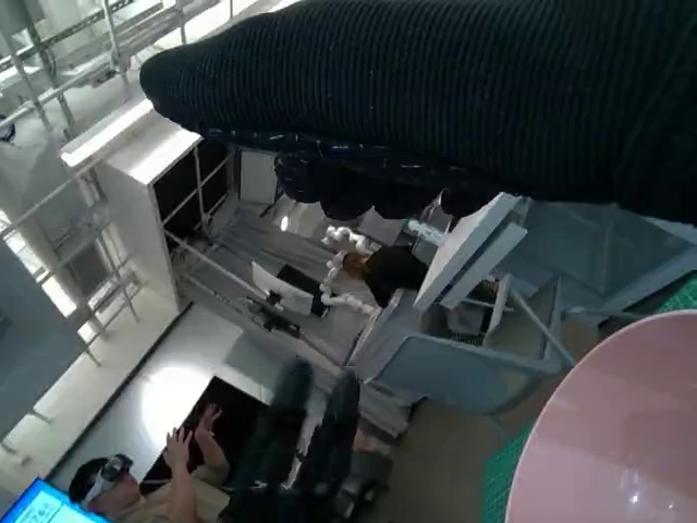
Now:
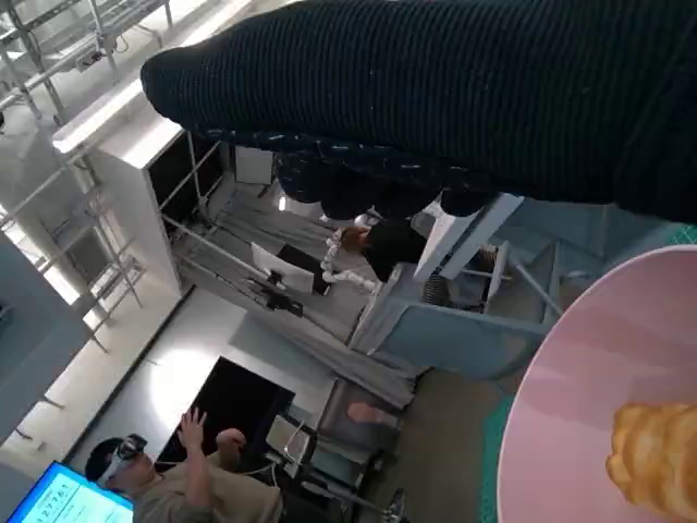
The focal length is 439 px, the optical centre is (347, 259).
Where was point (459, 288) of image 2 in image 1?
[458, 316]
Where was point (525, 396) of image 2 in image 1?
[531, 448]
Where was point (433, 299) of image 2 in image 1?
[432, 327]
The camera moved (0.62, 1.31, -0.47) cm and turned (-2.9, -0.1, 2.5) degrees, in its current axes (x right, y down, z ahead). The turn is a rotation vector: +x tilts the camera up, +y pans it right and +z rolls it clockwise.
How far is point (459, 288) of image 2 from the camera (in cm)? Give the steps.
Same point in image 1: (458, 316)
Lens distortion: small
With the camera's turn undone = (458, 316) rotated by (2.9, 0.1, -2.5) degrees = (460, 289)
Parallax in x = 460 − 459 = 1 px, too small to triangulate
Estimated depth ≈ 294.3 cm
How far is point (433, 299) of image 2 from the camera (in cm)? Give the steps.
Same point in image 1: (432, 327)
Lens distortion: small
With the camera's turn undone = (432, 327) rotated by (2.9, 0.1, -2.5) degrees = (435, 301)
Parallax in x = 435 − 433 = 2 px, too small to triangulate
Estimated depth ≈ 285.5 cm
